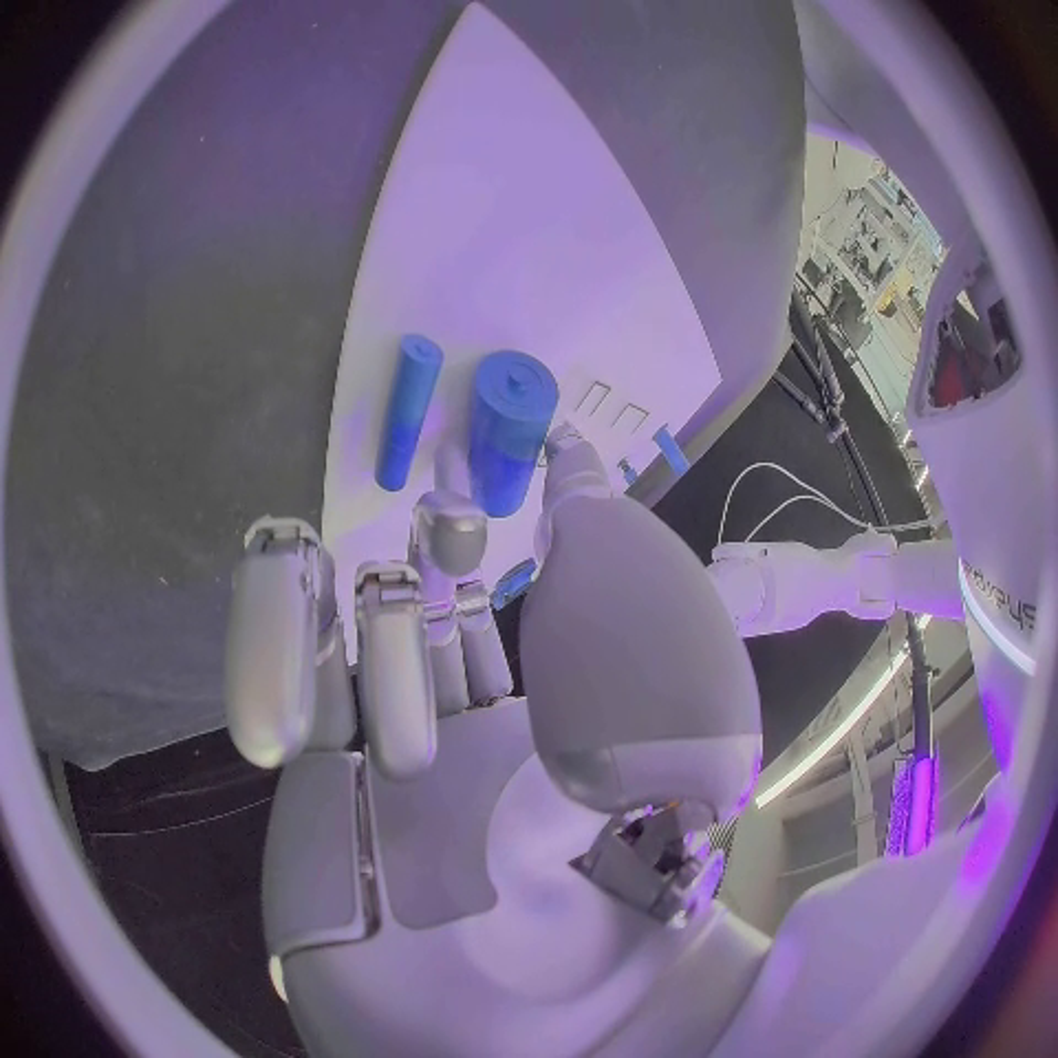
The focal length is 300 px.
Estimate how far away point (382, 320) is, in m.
0.075
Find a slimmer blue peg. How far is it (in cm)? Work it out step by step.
Location: (404, 408)
Edges: (391, 491), (424, 338)
Size in pixels = √((424 - 391)² + (491 - 338)²) = 157 px
Actual size ≈ 4.9 cm
Depth = focal length × actual size / size in pixels = 300 × 4.9 / 157 = 9.4 cm
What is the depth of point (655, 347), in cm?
16.7
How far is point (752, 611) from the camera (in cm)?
31.9
